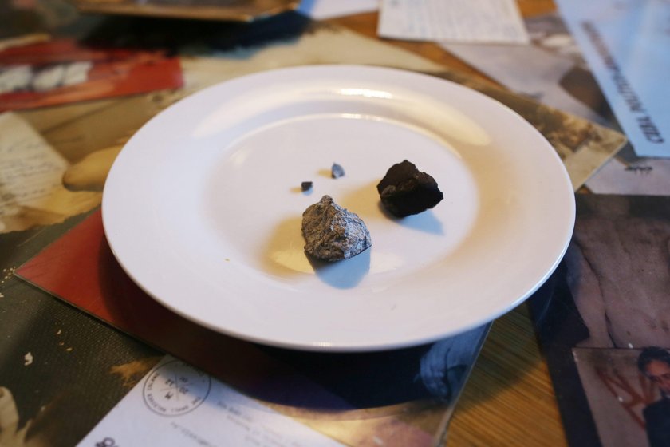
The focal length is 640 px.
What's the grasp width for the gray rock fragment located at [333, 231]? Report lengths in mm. 34 mm
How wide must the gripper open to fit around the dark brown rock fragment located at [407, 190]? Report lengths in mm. 34 mm
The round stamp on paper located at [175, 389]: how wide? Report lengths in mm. 30 mm
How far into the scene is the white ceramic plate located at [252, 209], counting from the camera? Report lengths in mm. 337 mm
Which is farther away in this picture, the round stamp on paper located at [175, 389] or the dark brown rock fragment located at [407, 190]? the dark brown rock fragment
